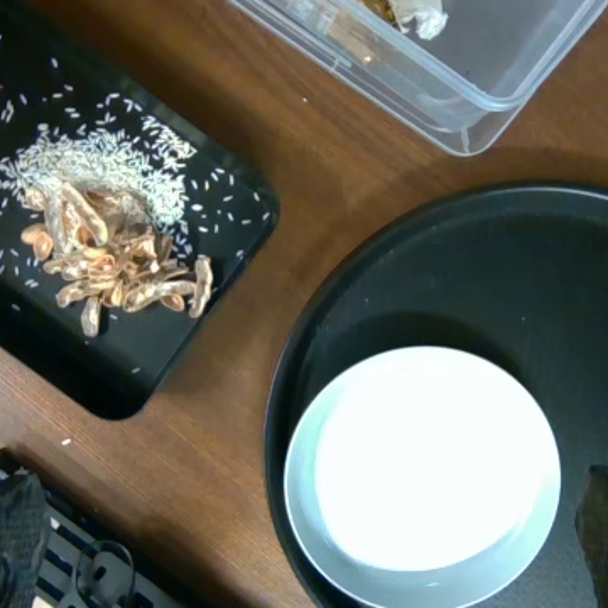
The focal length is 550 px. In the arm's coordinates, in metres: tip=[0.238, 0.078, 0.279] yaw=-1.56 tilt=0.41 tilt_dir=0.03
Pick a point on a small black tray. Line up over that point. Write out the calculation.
Small black tray: at (542, 277)
Going straight down, the gripper lands at: (319, 334)
Gap right in the image ≈ 0.154 m
Gap up in the image ≈ 0.041 m
Image right, in the arm's axes = (cos(yaw), sin(yaw)) = (cos(-1.56), sin(-1.56)) = (0.011, -1.000)
Image up, in the arm's axes = (-sin(yaw), cos(yaw)) = (1.000, 0.011)
Move = gap right * image right + gap up * image up = 0.154 * (0.011, -1.000) + 0.041 * (1.000, 0.011) = (0.043, -0.154) m
Target = tip + move = (0.238, 0.078) + (0.043, -0.154) = (0.281, -0.076) m
Length of the move = sqrt(0.043^2 + (-0.154)^2) = 0.160 m
Lined up before moving (within 0.02 m)? 0.160 >= 0.02, so no
